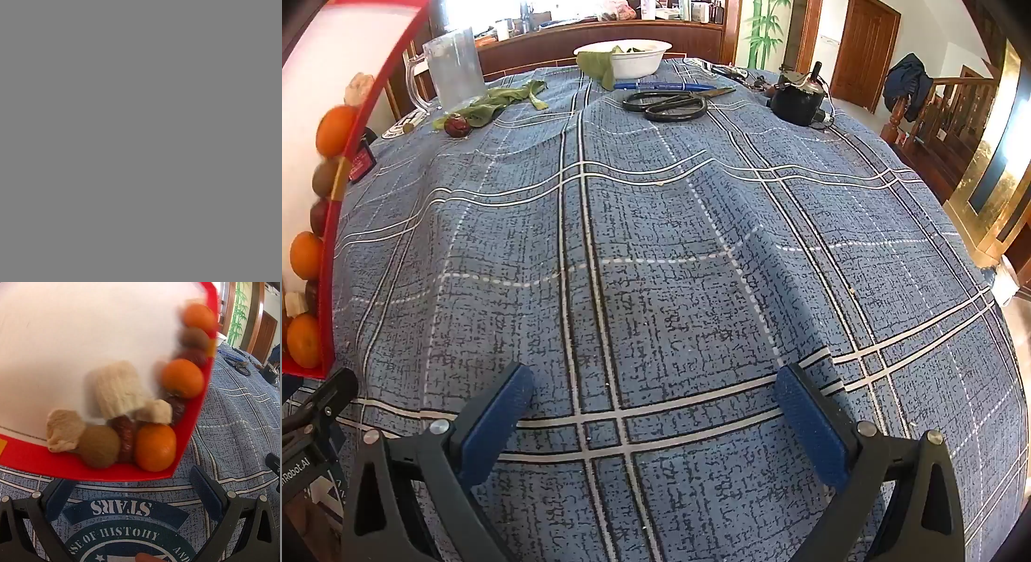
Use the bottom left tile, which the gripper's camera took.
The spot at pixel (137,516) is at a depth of 8.6 cm.
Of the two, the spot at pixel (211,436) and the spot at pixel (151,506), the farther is the spot at pixel (211,436).
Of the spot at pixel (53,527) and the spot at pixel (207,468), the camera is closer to the spot at pixel (53,527).
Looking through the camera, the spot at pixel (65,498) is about 7.1 cm away.
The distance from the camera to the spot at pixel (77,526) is 7.4 cm.
